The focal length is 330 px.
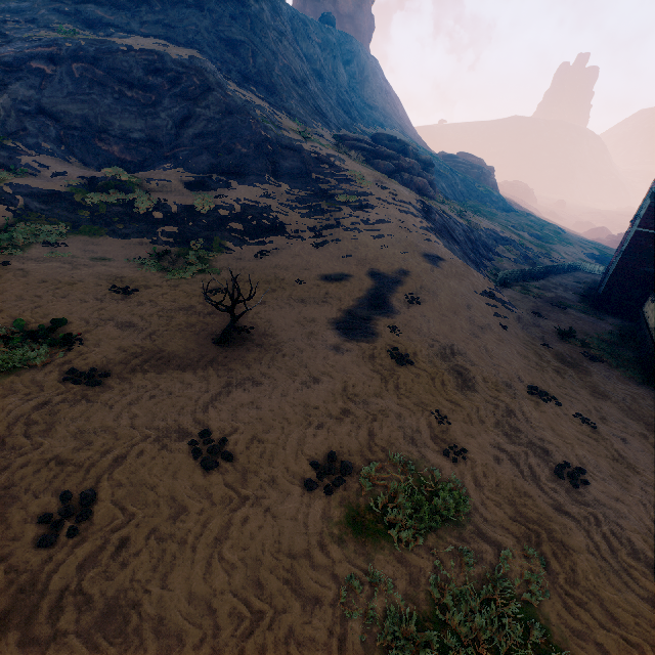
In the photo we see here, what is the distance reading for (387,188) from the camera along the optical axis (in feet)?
72.6

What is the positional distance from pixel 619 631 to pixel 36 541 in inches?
272

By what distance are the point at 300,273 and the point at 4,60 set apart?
75.0 feet

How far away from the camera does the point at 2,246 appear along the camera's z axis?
11859mm

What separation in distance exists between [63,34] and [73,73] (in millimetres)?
4840

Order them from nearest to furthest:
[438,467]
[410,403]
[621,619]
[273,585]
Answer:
[273,585], [621,619], [438,467], [410,403]

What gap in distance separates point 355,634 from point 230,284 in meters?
11.0

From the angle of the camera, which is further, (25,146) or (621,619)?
(25,146)

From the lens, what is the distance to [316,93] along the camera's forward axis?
4012 cm

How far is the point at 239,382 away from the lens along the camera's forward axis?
7059 millimetres

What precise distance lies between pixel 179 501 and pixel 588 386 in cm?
1177

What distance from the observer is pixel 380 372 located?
8.52 meters

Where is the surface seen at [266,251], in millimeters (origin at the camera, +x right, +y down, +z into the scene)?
(-2869, -3592, 15430)

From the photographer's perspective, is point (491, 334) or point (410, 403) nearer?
point (410, 403)

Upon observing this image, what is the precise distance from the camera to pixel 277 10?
38.2 meters

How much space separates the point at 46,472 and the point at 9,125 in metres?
22.6

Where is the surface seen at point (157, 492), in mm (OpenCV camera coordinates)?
(-2325, 2255, 4469)

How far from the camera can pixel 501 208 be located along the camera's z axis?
58719 mm

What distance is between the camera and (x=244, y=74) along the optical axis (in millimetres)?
29812

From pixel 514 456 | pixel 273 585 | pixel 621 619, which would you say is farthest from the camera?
pixel 514 456

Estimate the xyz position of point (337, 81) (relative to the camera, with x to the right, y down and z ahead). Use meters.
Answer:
(1.55, -39.13, 52.06)

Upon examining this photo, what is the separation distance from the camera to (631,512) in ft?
18.9

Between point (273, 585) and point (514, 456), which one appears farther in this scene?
point (514, 456)
